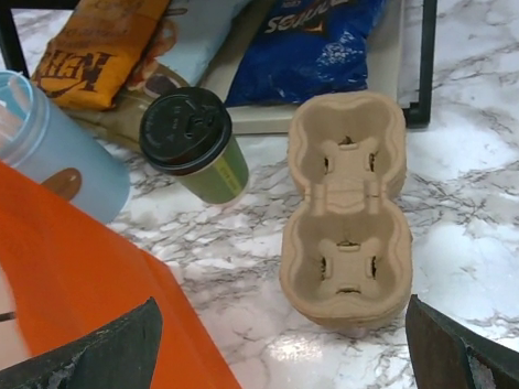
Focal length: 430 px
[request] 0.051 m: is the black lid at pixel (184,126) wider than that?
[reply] Yes.
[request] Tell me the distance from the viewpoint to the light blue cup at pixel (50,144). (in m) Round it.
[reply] The camera is 0.41 m from the light blue cup at pixel (50,144).
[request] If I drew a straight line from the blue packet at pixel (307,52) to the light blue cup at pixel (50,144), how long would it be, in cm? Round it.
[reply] Approximately 26 cm.
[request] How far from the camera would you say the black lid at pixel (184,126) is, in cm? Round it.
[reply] Close to 39 cm.
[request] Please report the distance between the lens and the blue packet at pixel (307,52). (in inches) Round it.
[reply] I'd say 16 in.
